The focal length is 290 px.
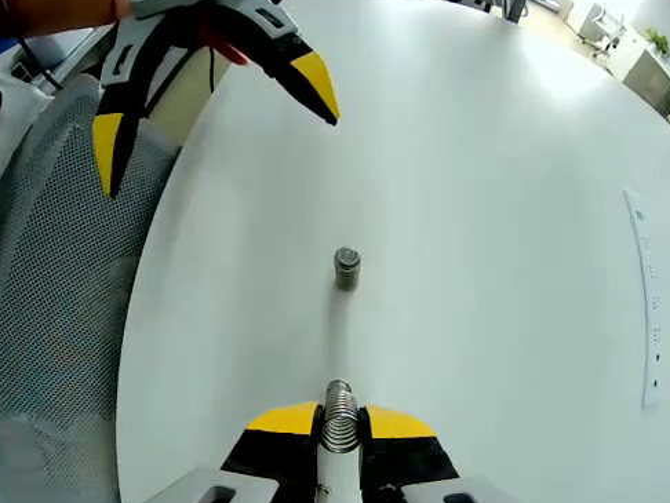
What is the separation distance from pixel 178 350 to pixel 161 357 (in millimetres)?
18

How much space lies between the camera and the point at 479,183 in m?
0.248

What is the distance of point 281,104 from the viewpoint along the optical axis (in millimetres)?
284

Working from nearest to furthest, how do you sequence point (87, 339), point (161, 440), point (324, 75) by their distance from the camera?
point (324, 75), point (161, 440), point (87, 339)

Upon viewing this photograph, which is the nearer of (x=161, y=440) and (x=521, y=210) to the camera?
(x=161, y=440)

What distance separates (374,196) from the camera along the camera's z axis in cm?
24.3

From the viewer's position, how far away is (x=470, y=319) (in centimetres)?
20.6

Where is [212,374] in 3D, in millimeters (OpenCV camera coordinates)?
(-93, 93, 195)

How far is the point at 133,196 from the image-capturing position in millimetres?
246

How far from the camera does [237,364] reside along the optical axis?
19.8 centimetres

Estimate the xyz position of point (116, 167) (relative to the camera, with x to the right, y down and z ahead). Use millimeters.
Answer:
(-116, -47, 120)

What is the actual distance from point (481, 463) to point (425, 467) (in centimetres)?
17.7

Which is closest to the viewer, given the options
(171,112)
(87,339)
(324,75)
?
(324,75)

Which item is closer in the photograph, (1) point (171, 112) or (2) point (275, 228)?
(2) point (275, 228)

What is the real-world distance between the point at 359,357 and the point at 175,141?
29.3 cm

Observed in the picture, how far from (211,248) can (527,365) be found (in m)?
0.283

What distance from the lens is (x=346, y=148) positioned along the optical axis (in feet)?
0.856

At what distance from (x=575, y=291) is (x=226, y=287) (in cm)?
31.8

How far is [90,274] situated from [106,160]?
163 millimetres

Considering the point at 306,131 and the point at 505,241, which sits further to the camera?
the point at 306,131

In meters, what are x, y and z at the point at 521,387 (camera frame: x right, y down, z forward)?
(0.154, 0.110, 0.185)

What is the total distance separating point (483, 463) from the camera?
165 mm

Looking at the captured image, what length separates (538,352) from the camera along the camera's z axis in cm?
19.4
